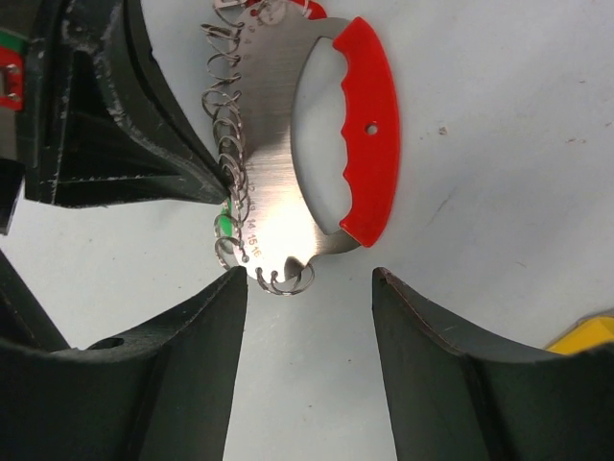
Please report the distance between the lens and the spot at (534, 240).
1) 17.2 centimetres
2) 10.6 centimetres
1) 17.2 centimetres
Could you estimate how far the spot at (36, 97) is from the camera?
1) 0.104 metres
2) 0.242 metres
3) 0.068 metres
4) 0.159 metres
1) 0.104 metres
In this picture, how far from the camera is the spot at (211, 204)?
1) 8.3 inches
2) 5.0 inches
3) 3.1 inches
1) 8.3 inches
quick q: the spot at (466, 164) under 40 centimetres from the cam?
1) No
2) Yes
2) Yes
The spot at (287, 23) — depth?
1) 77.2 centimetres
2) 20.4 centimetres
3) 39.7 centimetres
2) 20.4 centimetres
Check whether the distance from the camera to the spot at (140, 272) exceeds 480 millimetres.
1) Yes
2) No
2) No
